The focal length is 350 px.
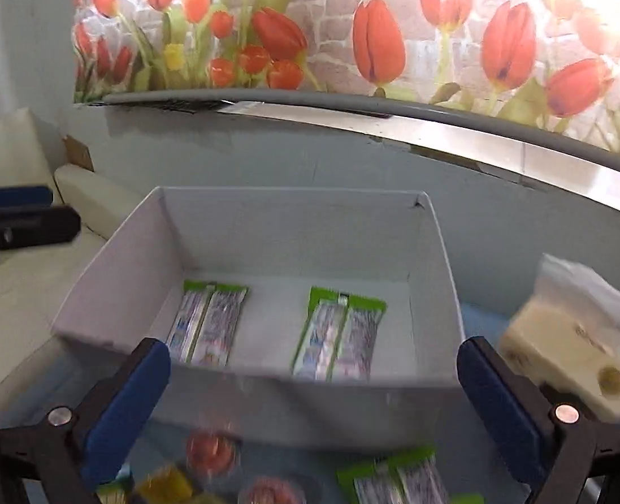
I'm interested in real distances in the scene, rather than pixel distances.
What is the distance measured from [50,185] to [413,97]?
1.258 meters

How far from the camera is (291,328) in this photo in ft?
1.140

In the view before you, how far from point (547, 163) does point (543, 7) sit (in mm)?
207

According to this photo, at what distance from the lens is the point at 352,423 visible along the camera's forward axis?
21.3cm

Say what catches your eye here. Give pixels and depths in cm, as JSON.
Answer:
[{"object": "white cardboard box", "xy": [293, 228], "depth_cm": 36.4}, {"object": "cream tissue pack", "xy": [580, 352], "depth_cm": 20.8}]

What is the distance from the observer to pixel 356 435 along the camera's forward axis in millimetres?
227

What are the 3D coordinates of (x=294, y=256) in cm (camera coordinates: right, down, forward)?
(-1.7, 0.5, 38.5)

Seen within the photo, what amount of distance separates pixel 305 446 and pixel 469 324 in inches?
8.32

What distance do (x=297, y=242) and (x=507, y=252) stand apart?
266 mm

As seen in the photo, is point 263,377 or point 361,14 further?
point 361,14

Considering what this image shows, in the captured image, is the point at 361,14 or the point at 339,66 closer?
the point at 361,14

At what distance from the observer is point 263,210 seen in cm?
35.6

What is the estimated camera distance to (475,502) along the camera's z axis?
0.631ft

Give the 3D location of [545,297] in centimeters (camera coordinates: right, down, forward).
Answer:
(18.9, 3.8, 23.2)

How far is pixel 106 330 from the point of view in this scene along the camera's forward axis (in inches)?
10.64

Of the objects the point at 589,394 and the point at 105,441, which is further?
the point at 589,394

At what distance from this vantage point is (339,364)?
302 millimetres

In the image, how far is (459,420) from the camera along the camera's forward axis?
0.260 meters
